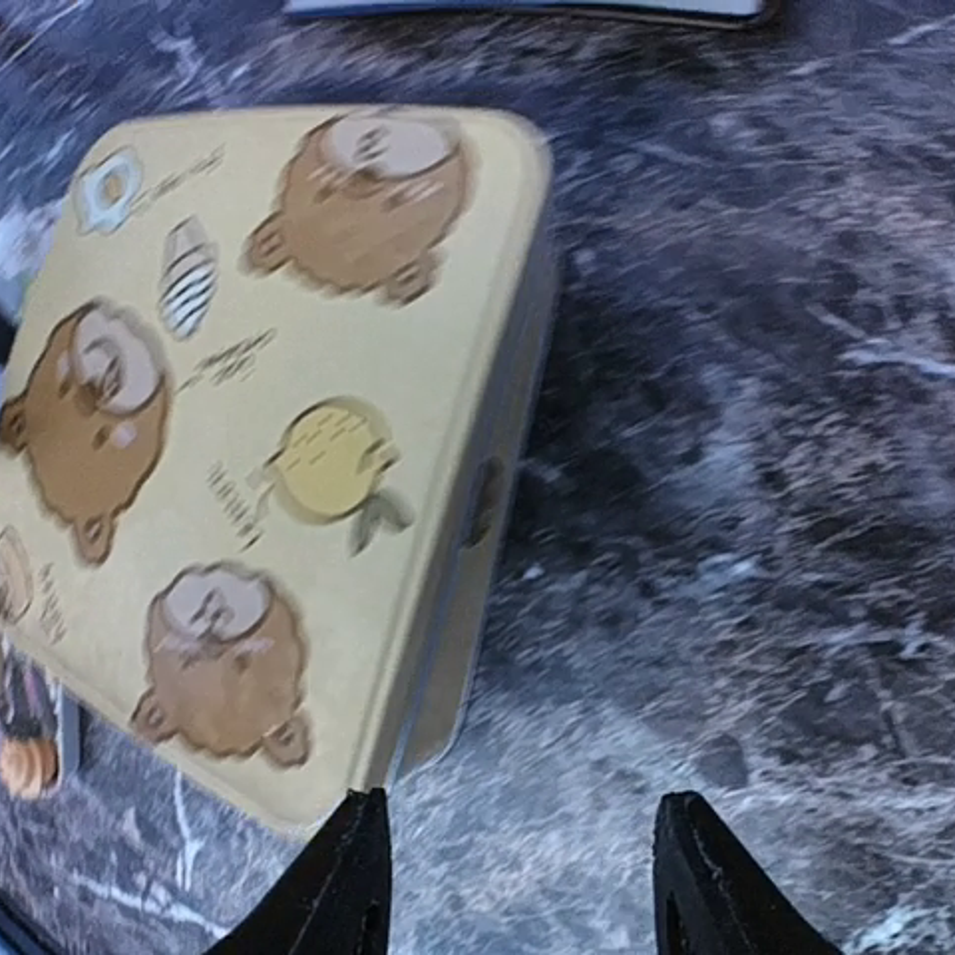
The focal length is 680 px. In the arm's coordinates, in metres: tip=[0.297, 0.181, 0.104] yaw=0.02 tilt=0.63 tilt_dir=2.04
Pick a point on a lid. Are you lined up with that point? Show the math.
Lid: pixel (271, 293)
Where the gripper would land, going straight down: (626, 698)
Offset right in the picture ≈ -0.079 m
Offset up in the picture ≈ 0.108 m
Picture right, in the arm's axes = (cos(yaw), sin(yaw)) = (cos(0.02), sin(0.02)) = (1.000, 0.020)
Picture up, in the arm's axes = (-sin(yaw), cos(yaw)) = (-0.020, 1.000)
Move = offset right × picture right + offset up × picture up = -0.079 × (1.000, 0.020) + 0.108 × (-0.020, 1.000) = (-0.081, 0.106) m
New position = tip + move = (0.297, 0.181) + (-0.081, 0.106) = (0.216, 0.287) m
Length of the move = √((-0.081)² + 0.106²) = 0.133 m
Lined up (within 0.02 m)? 0.133 ≥ 0.02, so no
